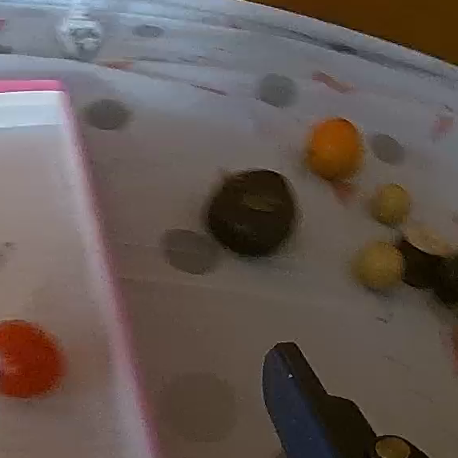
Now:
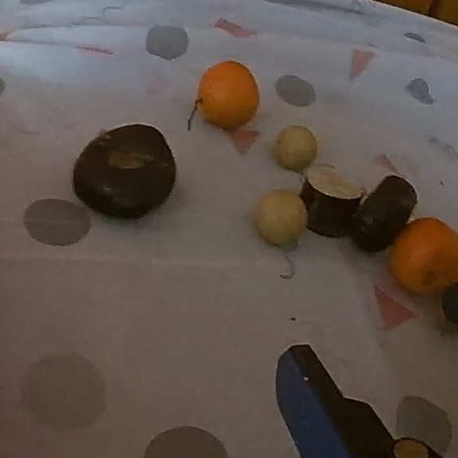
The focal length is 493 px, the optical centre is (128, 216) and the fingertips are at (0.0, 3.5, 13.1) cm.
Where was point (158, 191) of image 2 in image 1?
[280, 233]
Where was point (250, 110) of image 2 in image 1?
[354, 164]
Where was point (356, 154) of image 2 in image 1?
[437, 213]
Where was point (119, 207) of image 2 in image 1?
[249, 245]
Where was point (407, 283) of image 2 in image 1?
out of view
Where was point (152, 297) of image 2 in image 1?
[274, 328]
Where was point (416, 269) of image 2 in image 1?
out of view
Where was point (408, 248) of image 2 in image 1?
out of view
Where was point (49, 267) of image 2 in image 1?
[182, 292]
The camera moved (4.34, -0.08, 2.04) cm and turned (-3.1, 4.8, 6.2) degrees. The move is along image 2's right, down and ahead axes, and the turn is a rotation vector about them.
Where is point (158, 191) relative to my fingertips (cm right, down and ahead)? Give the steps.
Match in image 1: (280, 233)
Lens distortion: too large to triangulate
Depth by eye ≈ 22.2 cm
Right of the camera = (x - centre x) · depth / focal length = (158 - 128) · 22.2 / 493 = 1.4 cm
Down from the camera = (y - centre y) · depth / focal length = (191 - 216) · 22.2 / 493 = -1.1 cm
From the fingertips = (right, down, depth) - fingertips = (1.4, -1.1, 22.2) - (0.0, 3.5, 13.1) = (1.4, -4.6, 9.1) cm
Between the fingers? no
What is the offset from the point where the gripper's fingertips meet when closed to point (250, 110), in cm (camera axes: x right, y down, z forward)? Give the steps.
Match in image 1: (354, 164)
Lens distortion: too large to triangulate
Depth by eye ≈ 28.3 cm
Right of the camera ≈ 7.3 cm
Down from the camera ≈ -6.3 cm
From the fingertips = (right, down, depth) - fingertips = (7.3, -6.3, 28.3) - (0.0, 3.5, 13.1) = (7.3, -9.8, 15.2) cm
Between the fingers? no
